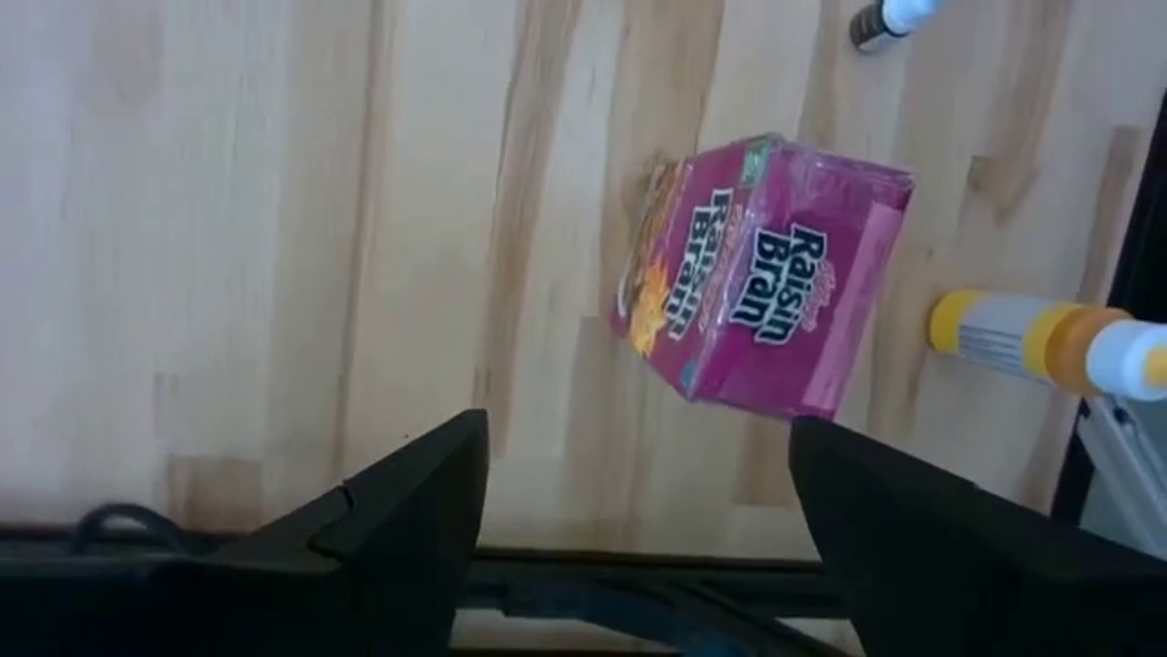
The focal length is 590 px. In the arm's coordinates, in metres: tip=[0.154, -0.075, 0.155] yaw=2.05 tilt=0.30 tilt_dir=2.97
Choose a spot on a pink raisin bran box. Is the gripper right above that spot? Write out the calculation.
Pink raisin bran box: pixel (766, 274)
Where the gripper would land: (547, 338)
Gap right in the image: about 0.040 m
Gap up in the image: about 0.030 m
Image right, in the arm's axes = (cos(yaw), sin(yaw)) = (cos(2.05), sin(2.05)) = (-0.461, 0.887)
Image up, in the arm's axes = (-sin(yaw), cos(yaw)) = (-0.887, -0.461)
Move = gap right * image right + gap up * image up = 0.040 * (-0.461, 0.887) + 0.030 * (-0.887, -0.461) = (-0.045, 0.022) m
Target = tip + move = (0.154, -0.075) + (-0.045, 0.022) = (0.109, -0.053) m
Length of the move = sqrt((-0.045)^2 + 0.022^2) = 0.050 m
Lined up (within 0.02 m)? 0.050 >= 0.02, so no
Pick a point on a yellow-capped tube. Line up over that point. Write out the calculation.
Yellow-capped tube: pixel (1049, 344)
Where the gripper would land: (547, 338)
Gap right in the image: about 0.188 m
Gap up in the image: about 0.002 m
Image right, in the arm's axes = (cos(yaw), sin(yaw)) = (cos(2.05), sin(2.05)) = (-0.461, 0.887)
Image up, in the arm's axes = (-sin(yaw), cos(yaw)) = (-0.887, -0.461)
Move = gap right * image right + gap up * image up = 0.188 * (-0.461, 0.887) + 0.002 * (-0.887, -0.461) = (-0.088, 0.166) m
Target = tip + move = (0.154, -0.075) + (-0.088, 0.166) = (0.066, 0.091) m
Length of the move = sqrt((-0.088)^2 + 0.166^2) = 0.188 m
Already lined up (within 0.02 m)? 0.188 >= 0.02, so no
